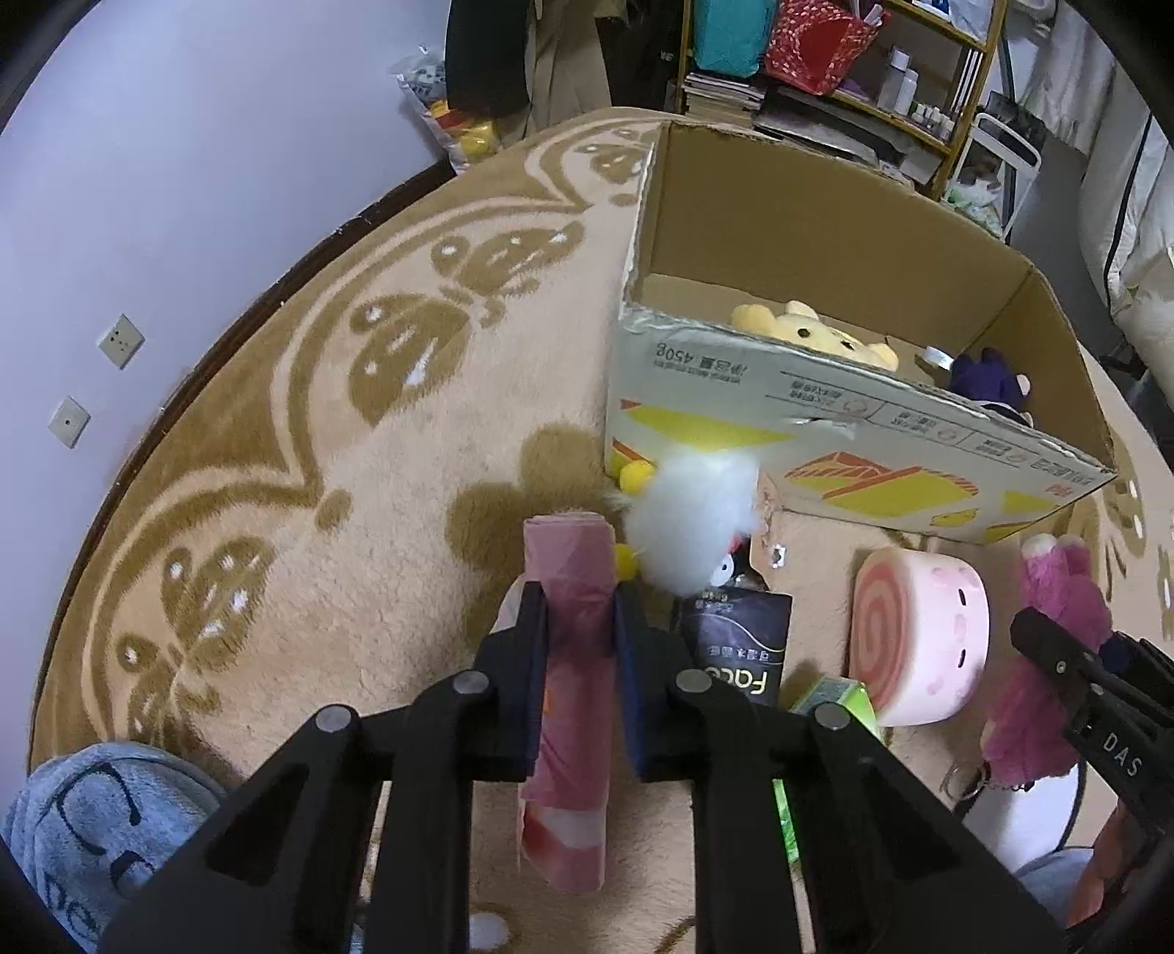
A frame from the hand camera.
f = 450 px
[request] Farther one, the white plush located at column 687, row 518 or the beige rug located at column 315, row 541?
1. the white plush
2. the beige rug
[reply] 2
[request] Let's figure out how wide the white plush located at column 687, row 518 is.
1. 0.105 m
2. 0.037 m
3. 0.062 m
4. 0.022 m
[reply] 2
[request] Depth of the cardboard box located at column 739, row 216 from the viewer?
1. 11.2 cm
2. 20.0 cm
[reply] 2
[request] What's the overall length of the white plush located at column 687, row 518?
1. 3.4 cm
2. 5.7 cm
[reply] 2
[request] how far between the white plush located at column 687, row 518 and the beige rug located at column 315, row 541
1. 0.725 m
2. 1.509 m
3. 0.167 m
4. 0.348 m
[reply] 3
